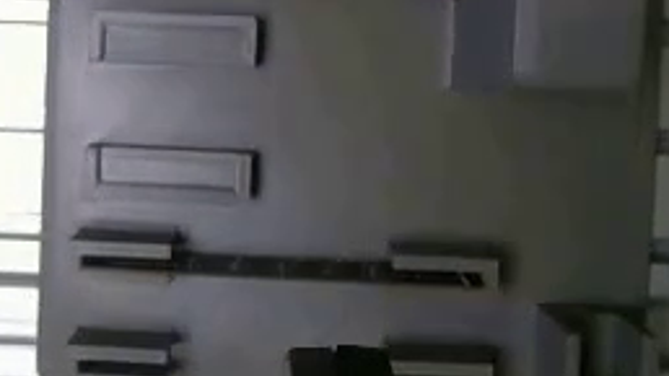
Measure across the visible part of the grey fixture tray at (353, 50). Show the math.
Real size ≈ 21.3 cm
Opposite edges: (50, 101), (654, 127)
Apparent size = √((654 − 50)² + (127 − 101)²) = 605 px
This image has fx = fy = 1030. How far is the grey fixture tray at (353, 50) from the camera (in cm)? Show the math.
Distance = focal length × real size / apparent size = 1030 × 21.3 / 605 = 36.3 cm
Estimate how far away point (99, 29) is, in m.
0.353
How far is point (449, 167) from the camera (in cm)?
36.1
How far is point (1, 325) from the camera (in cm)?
37.5
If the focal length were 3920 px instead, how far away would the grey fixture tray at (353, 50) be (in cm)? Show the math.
Distance = focal length × real size / apparent size = 3920 × 21.3 / 605 = 138.0 cm
